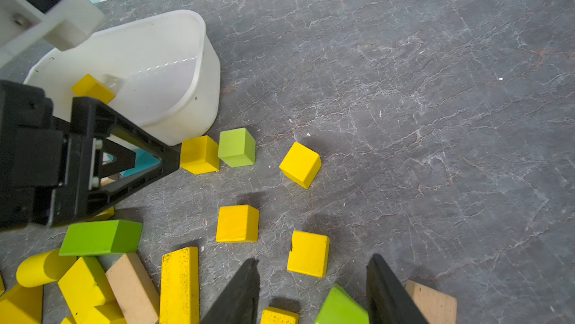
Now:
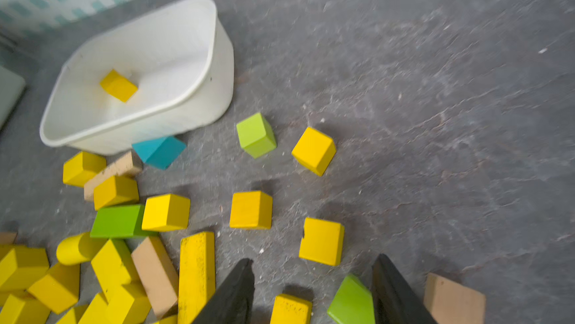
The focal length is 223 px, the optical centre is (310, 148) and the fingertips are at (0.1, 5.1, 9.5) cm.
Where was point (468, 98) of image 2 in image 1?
[440, 118]
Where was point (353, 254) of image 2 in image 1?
[338, 265]
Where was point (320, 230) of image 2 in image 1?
[307, 242]
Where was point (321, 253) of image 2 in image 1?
[308, 264]
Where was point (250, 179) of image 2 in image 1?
[236, 192]
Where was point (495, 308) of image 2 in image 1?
[464, 310]
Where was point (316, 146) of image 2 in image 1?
[303, 160]
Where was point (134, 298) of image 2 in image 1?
[109, 320]
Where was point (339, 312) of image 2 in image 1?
[325, 322]
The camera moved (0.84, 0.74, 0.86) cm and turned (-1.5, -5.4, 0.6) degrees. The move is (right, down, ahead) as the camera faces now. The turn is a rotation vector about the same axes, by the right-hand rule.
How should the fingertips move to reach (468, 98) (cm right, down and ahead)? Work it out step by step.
Same point in image 1: (440, 118)
Lens distortion: small, but non-square pixels can throw off triangulation
Depth ≈ 22.4 cm
Right of the camera ≈ 16.0 cm
Down from the camera ≈ -4.6 cm
From the fingertips = (right, down, depth) - fingertips = (16.0, -4.6, 22.4) - (0.1, 5.1, 9.5) = (15.9, -9.7, 12.9) cm
If I closed now, would that point be between the fingertips? no
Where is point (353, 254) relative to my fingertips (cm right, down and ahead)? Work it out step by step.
Same point in image 1: (338, 265)
Lens distortion: small
Without the rotation = (338, 265) rotated by (1.5, 5.4, -0.6) degrees = (360, 259)
Parallax in x = 360 - 353 = 7 px, too small to triangulate
Depth ≈ 19.8 cm
Right of the camera ≈ 3.9 cm
Down from the camera ≈ 8.8 cm
From the fingertips = (right, down, depth) - fingertips = (3.9, 8.8, 19.8) - (0.1, 5.1, 9.5) = (3.8, 3.7, 10.3) cm
If I closed now, would that point be between the fingertips? no
